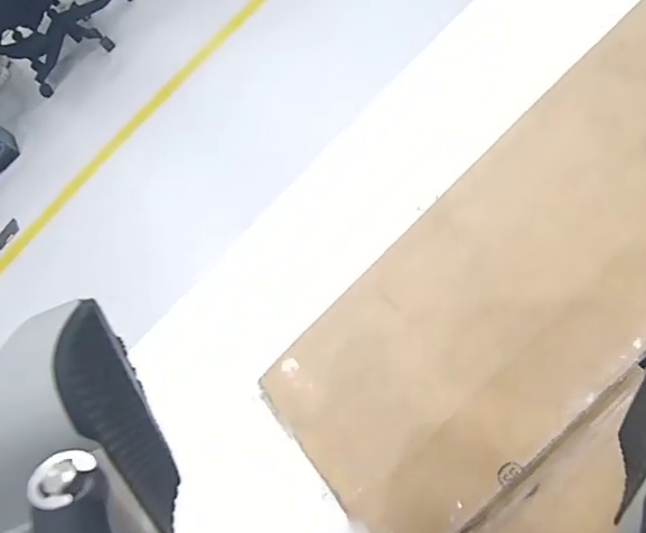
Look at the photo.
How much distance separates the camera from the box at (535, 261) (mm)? 214 mm
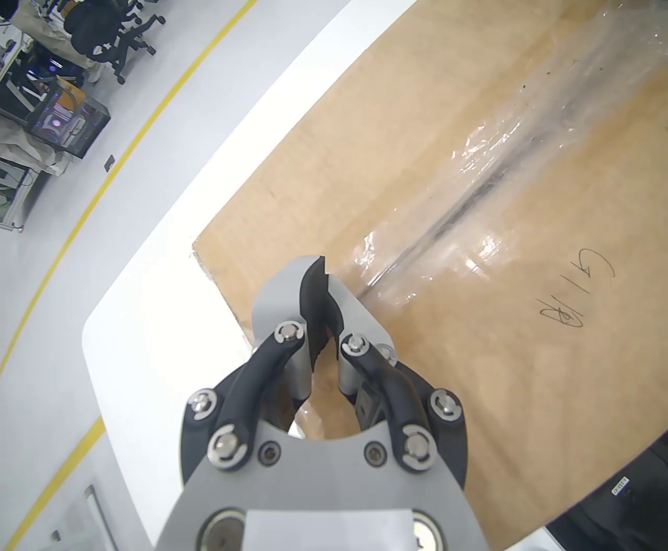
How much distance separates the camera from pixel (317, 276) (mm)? 111 mm
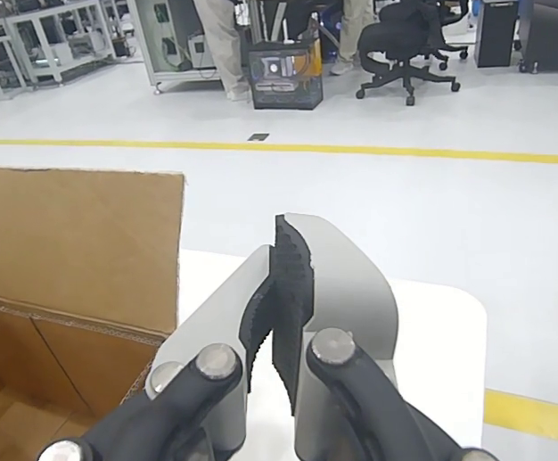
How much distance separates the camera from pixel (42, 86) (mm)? 4677 mm
